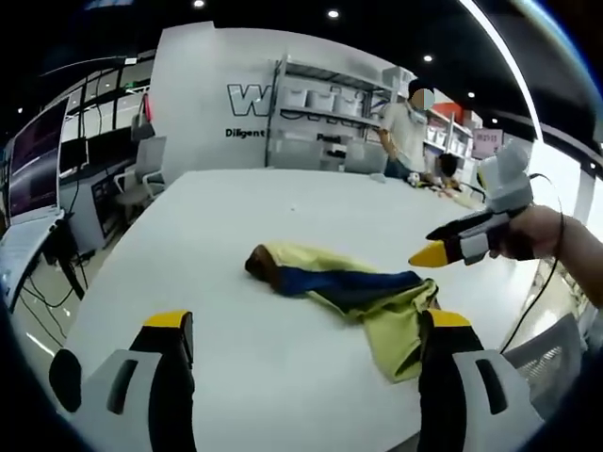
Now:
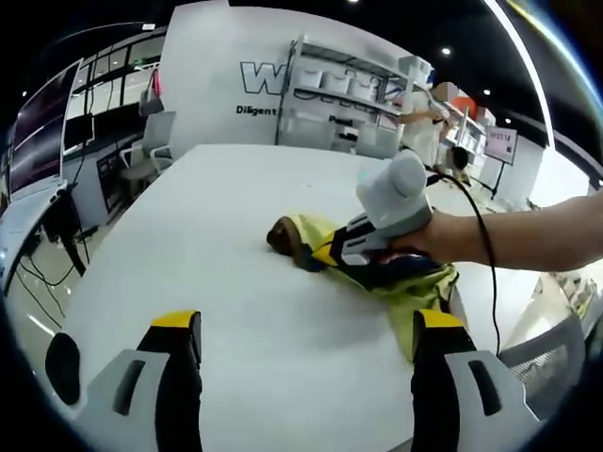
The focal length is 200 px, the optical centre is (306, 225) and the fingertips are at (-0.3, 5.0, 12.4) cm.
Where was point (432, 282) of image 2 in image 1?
[409, 298]
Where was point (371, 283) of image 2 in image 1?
[347, 305]
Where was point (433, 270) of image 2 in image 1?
[410, 286]
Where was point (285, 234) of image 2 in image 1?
[262, 261]
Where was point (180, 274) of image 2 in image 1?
[171, 298]
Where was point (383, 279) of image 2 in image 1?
[359, 299]
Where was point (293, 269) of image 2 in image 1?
[271, 294]
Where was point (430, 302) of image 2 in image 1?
[407, 318]
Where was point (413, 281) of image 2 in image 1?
[389, 298]
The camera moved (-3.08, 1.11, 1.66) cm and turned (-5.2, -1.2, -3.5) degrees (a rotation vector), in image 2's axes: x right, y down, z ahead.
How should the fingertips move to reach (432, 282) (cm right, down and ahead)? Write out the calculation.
Same point in image 1: (409, 298)
Lens distortion: too large to triangulate
Estimated depth ≈ 24.3 cm
Right of the camera ≈ 18.5 cm
Down from the camera ≈ 8.3 cm
From the fingertips = (right, down, depth) - fingertips = (18.5, 8.3, 24.3) - (-0.3, 5.0, 12.4) = (18.8, 3.3, 11.9) cm
Would the fingertips close on that exact spot? no
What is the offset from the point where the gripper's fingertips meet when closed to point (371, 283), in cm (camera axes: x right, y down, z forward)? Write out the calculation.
Same point in image 1: (347, 305)
Lens distortion: too large to triangulate
Estimated depth ≈ 24.9 cm
Right of the camera ≈ 8.7 cm
Down from the camera ≈ 7.8 cm
From the fingertips = (right, down, depth) - fingertips = (8.7, 7.8, 24.9) - (-0.3, 5.0, 12.4) = (9.0, 2.8, 12.5) cm
Would the fingertips close on that exact spot? no
